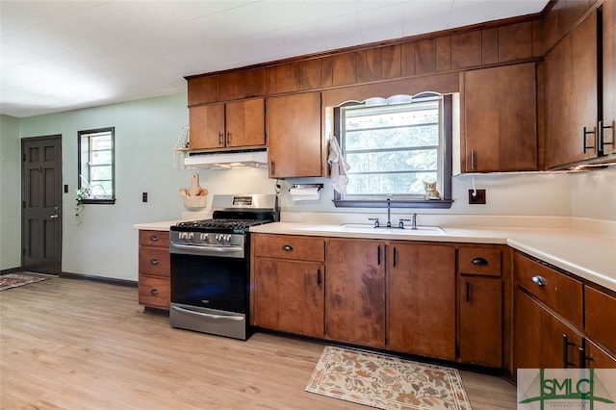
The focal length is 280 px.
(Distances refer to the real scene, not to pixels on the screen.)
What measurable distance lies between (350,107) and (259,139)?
924 mm

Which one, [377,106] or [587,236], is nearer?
[587,236]

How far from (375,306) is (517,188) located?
1478 mm

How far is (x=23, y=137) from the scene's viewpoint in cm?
436

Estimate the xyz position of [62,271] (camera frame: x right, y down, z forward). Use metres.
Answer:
(-3.67, 1.00, 4.13)

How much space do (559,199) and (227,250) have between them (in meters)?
2.63

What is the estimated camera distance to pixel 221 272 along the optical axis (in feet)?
7.66

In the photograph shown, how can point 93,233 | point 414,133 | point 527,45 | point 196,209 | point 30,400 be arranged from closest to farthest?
point 30,400
point 527,45
point 414,133
point 196,209
point 93,233

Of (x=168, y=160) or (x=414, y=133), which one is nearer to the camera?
(x=414, y=133)

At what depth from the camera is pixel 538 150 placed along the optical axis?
1.92 m

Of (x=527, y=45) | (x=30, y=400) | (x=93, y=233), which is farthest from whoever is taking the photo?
(x=93, y=233)

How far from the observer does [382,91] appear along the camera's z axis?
2.24m

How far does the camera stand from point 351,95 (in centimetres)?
233

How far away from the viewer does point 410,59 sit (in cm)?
218

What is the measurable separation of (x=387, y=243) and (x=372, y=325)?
61 cm

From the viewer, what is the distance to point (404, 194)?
8.35 feet

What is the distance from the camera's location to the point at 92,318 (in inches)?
106

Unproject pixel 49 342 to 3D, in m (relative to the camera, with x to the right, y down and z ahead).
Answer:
(-2.10, 1.11, 2.25)

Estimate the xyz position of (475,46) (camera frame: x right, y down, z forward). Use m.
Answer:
(1.23, -1.16, 2.03)

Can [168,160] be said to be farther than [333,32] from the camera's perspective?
Yes

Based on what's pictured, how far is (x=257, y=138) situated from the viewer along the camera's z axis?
104 inches

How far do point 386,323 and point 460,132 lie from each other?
1512 millimetres

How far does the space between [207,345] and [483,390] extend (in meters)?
1.94
